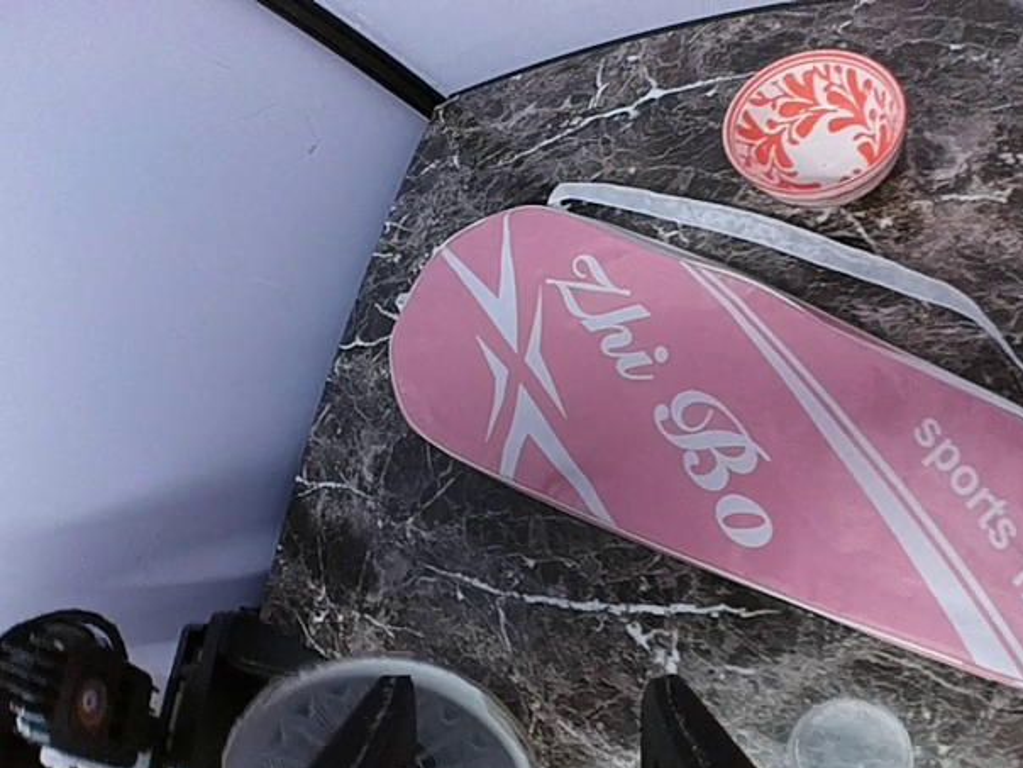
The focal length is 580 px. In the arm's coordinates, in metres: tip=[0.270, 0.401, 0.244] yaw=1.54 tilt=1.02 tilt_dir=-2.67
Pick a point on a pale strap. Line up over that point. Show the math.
Pale strap: pixel (796, 241)
Where the gripper would land: (806, 643)
Gap right in the picture ≈ 0.036 m
Gap up in the picture ≈ 0.231 m
Picture right, in the arm's axes = (cos(yaw), sin(yaw)) = (cos(1.54), sin(1.54)) = (0.031, 1.000)
Picture up, in the arm's axes = (-sin(yaw), cos(yaw)) = (-1.000, 0.031)
Move = gap right × picture right + gap up × picture up = 0.036 × (0.031, 1.000) + 0.231 × (-1.000, 0.031) = (-0.230, 0.043) m
Target = tip + move = (0.270, 0.401) + (-0.230, 0.043) = (0.040, 0.444) m
Length of the move = √((-0.230)² + 0.043²) = 0.234 m
Already lined up (within 0.02 m)? 0.234 ≥ 0.02, so no
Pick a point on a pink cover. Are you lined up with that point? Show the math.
Pink cover: pixel (668, 399)
Where the gripper would land: (806, 643)
Gap right in the picture ≈ -0.066 m
Gap up in the picture ≈ 0.153 m
Picture right, in the arm's axes = (cos(yaw), sin(yaw)) = (cos(1.54), sin(1.54)) = (0.031, 1.000)
Picture up, in the arm's axes = (-sin(yaw), cos(yaw)) = (-1.000, 0.031)
Move = gap right × picture right + gap up × picture up = -0.066 × (0.031, 1.000) + 0.153 × (-1.000, 0.031) = (-0.155, -0.061) m
Target = tip + move = (0.270, 0.401) + (-0.155, -0.061) = (0.115, 0.340) m
Length of the move = √((-0.155)² + (-0.061)²) = 0.167 m
Lined up (within 0.02 m)? 0.167 ≥ 0.02, so no
